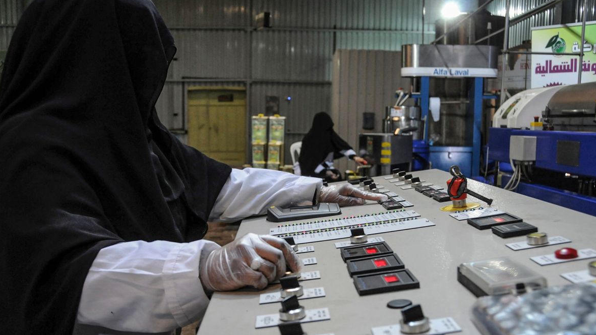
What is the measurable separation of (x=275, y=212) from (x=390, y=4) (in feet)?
30.1

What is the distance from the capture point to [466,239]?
1100mm

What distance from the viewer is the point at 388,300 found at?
816mm

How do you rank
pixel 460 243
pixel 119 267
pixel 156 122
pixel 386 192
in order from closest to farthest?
1. pixel 119 267
2. pixel 460 243
3. pixel 156 122
4. pixel 386 192

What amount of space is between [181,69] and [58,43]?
369 inches

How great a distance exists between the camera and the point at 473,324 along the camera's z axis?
2.28ft

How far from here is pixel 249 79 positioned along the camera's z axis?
9957 mm

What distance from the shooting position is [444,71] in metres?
4.87

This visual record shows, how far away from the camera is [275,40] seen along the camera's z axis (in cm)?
991

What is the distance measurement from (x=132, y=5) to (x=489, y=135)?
2.34m

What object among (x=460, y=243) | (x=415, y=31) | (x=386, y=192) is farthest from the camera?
(x=415, y=31)

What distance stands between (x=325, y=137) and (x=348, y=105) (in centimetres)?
245

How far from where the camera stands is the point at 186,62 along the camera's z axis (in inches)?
396

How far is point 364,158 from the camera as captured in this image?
484cm

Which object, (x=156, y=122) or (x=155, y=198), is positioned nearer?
(x=155, y=198)

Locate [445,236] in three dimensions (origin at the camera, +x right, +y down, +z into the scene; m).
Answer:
(0.37, 0.17, 1.14)

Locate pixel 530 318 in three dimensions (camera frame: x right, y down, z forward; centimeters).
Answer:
(29, 19, 56)

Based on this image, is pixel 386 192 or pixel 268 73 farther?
pixel 268 73

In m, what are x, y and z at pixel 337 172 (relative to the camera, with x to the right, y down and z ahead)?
(0.51, 0.06, 5.86)

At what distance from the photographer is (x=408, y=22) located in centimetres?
977

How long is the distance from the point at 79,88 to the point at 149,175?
0.90 ft

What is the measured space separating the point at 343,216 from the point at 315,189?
0.24m

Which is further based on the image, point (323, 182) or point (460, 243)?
point (323, 182)
